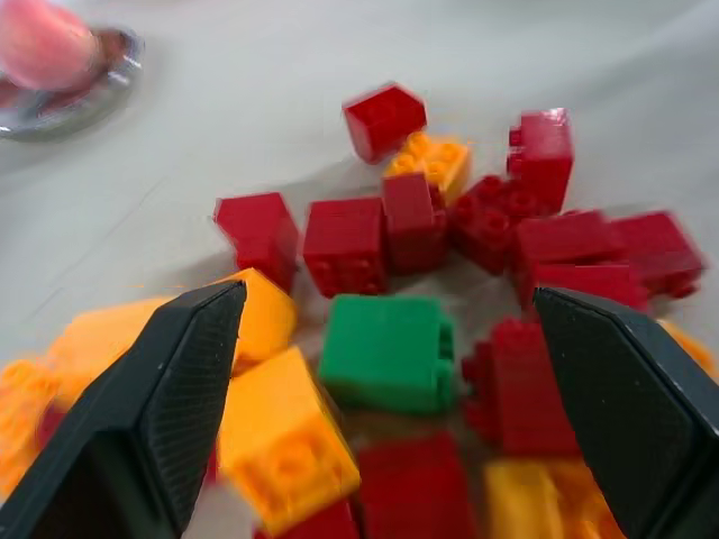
Estimate the extra distance from the camera to the spot at (x=312, y=428) compared with the spot at (x=551, y=312). Answer in centimeters.
Approximately 2.6 centimeters
Tell me the distance between the spot at (x=520, y=256) and the spot at (x=292, y=321). Answer in centimeters.
Approximately 9.4 centimeters
Determine whether the spot at (x=292, y=321) is positioned farther from the camera than the spot at (x=651, y=267). True or false?
True
Report the depth value at the spot at (x=494, y=216). Answer in centimeters.
Approximately 17.6 centimeters
